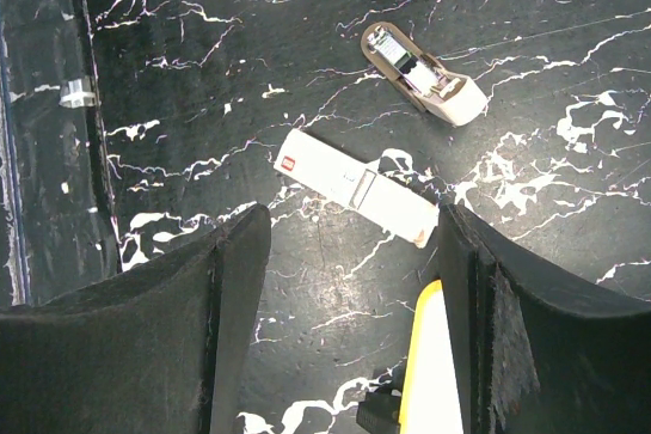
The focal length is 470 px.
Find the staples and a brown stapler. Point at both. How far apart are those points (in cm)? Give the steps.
Staples: pixel (355, 185), depth ≈ 28.9 cm
Brown stapler: pixel (424, 89), depth ≈ 28.4 cm
Gap across the image ≈ 7.2 cm
Depth gap = 28.9 − 28.4 = 0.5 cm
Distance = √(gap across the image² + depth gap²) = √(7.2² + 0.5²) = 7.2 cm
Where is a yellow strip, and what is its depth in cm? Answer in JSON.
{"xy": [430, 371], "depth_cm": 26.0}
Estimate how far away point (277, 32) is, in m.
0.323
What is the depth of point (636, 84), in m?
0.287
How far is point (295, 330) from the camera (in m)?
0.308
